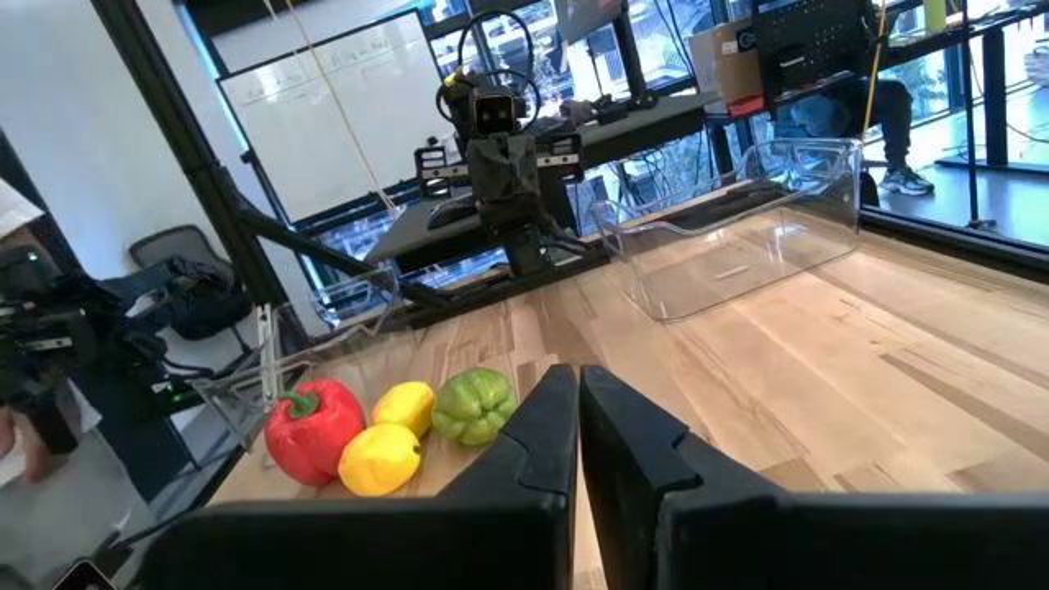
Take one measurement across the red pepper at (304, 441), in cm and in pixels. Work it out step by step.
True span ≈ 8.3 cm
Endpoints: (287, 473), (338, 383)
Span in the image = √((338 − 287)² + (473 − 383)²) = 103 px
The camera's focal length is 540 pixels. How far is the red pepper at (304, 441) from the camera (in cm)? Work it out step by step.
Distance = focal length × true span ÷ span in the image = 540 × 8.3 ÷ 103 = 43.5 cm
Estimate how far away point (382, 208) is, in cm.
335.9
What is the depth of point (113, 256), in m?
3.13
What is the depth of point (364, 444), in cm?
41.5
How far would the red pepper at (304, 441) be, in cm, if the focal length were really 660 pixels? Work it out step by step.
Distance = focal length × true span ÷ span in the image = 660 × 8.3 ÷ 103 = 53.2 cm
